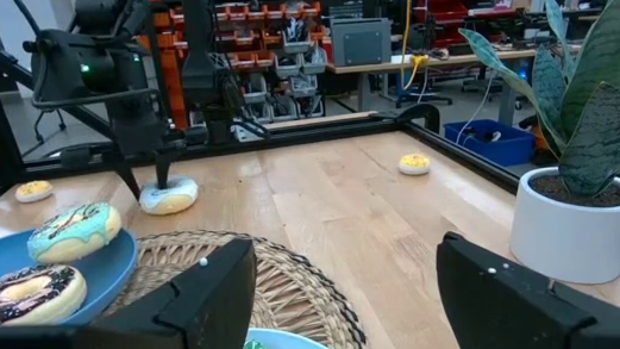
How far off is the donut at <168, 198> from whoever took this picture? Report lengths in millimetres. No need to be exact. Spell it out.
Answer: five hundred thirteen millimetres
Is the spot at pixel <137, 167> farther from the camera than the spot at pixel <586, 212>, or is it the other way around?
Answer: the spot at pixel <137, 167>
From where this photo was taken, how far away is the spot at pixel <615, 120>? Report lengths in millimetres. No need to be exact. Spell it out.
Answer: two hundred seventy-six millimetres
Tell me how far into the scene the spot at pixel <375, 33> sits, measured from the camera. Report lengths in millimetres. No need to be exact. Spell it out.
Answer: two thousand two hundred thirty-eight millimetres
